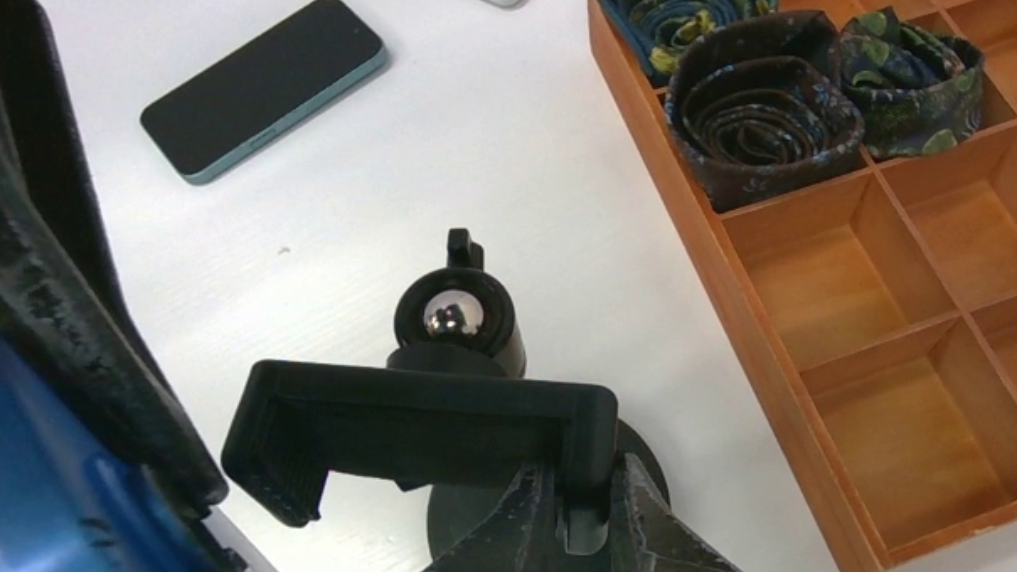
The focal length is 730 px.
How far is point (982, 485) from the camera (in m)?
0.338
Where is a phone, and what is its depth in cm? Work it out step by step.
Location: (221, 115)
Opposite edges: (164, 153), (365, 23)
Span in pixels = sqrt((365 - 164)**2 + (153 - 23)**2) = 239 px
Physical span ~ 14.5 cm
Depth = focal length * physical span / span in pixels = 730 * 14.5 / 239 = 44.3 cm
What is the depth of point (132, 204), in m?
0.424
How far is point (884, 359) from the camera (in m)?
0.341
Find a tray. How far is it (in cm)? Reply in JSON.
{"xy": [980, 370], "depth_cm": 32.4}
